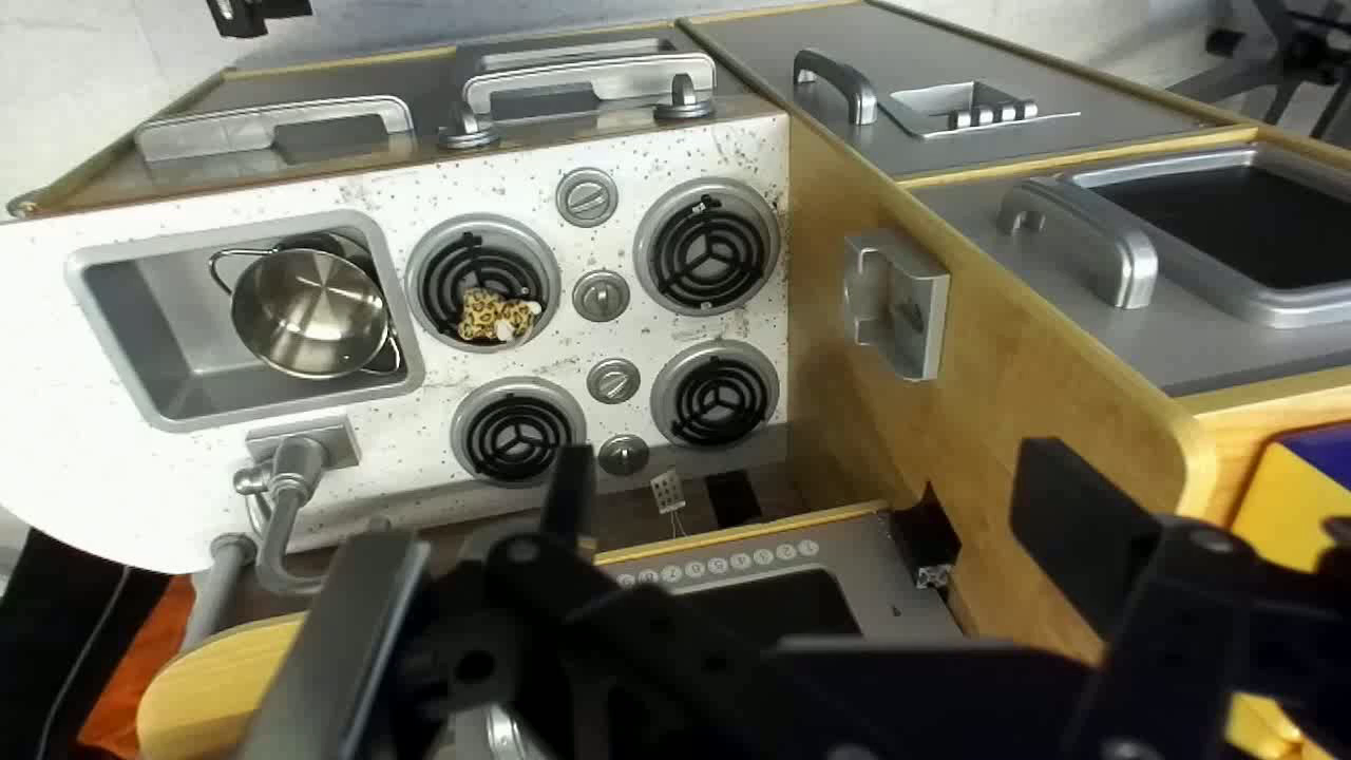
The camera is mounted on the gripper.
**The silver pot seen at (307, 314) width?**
approximately 13.0 cm

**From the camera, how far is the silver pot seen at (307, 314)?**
approximately 68.5 cm

